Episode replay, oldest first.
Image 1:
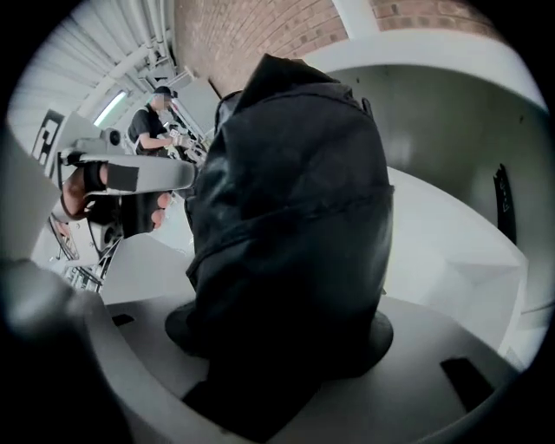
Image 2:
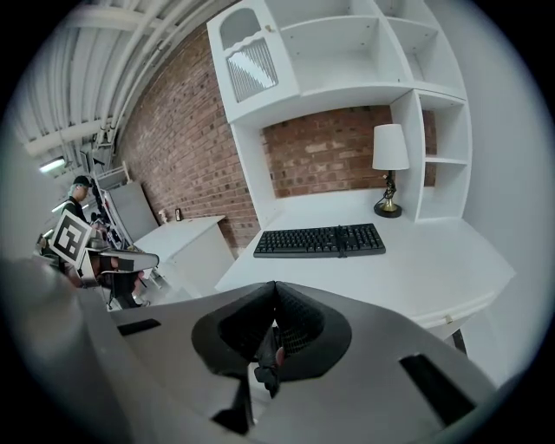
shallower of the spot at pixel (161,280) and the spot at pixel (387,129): spot at pixel (387,129)
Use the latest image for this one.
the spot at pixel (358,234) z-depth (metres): 0.39
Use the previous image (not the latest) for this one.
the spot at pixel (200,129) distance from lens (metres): 1.47
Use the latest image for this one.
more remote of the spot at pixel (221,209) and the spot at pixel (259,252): spot at pixel (221,209)
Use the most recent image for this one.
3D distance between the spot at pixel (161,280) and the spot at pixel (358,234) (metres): 2.40
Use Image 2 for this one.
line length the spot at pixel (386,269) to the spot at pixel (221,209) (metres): 1.16
